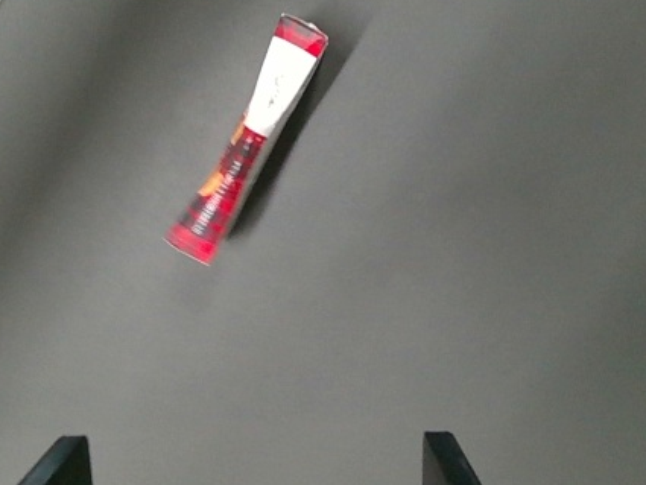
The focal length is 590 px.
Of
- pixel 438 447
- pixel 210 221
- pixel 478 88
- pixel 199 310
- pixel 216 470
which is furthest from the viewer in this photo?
pixel 216 470

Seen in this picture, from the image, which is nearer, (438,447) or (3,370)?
(438,447)

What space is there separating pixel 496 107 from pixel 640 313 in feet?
0.836

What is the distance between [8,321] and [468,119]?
0.526 m

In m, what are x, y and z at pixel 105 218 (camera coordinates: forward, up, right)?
(0.598, 0.025, -0.224)

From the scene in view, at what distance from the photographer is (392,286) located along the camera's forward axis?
60.3cm

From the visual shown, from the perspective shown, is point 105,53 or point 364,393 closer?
point 105,53

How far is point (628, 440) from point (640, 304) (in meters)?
0.150

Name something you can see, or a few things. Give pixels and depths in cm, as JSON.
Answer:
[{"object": "cookie box", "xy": [248, 142], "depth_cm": 46.8}]

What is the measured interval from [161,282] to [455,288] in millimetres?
302

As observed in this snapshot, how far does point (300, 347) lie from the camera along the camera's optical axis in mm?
621

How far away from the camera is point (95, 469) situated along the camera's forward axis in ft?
2.171

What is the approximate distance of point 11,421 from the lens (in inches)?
25.69

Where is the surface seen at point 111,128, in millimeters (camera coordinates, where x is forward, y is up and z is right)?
(578, 113, -211)

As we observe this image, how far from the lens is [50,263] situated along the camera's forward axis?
610 mm

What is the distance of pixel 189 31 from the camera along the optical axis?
1.827 feet

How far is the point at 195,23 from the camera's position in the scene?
55.5 centimetres

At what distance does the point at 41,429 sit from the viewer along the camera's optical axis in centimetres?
65.3
